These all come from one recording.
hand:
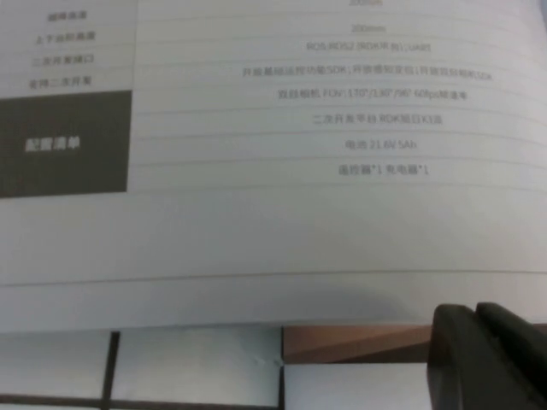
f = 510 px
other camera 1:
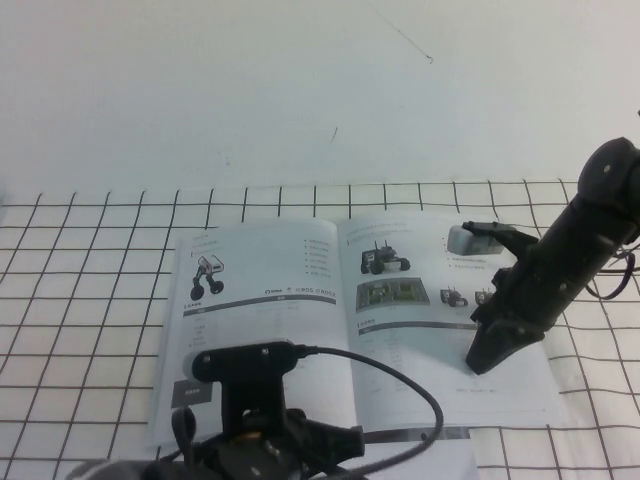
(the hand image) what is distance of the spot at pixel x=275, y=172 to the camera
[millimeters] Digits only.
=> 146
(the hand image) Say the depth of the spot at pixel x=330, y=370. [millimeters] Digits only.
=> 171
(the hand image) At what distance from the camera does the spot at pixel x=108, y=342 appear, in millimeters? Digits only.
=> 160
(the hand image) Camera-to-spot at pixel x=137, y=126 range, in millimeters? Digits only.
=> 152
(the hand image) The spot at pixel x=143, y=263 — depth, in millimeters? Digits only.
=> 138
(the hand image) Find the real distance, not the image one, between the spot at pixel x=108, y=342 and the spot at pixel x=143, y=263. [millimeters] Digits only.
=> 37
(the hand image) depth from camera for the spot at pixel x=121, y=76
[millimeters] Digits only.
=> 157
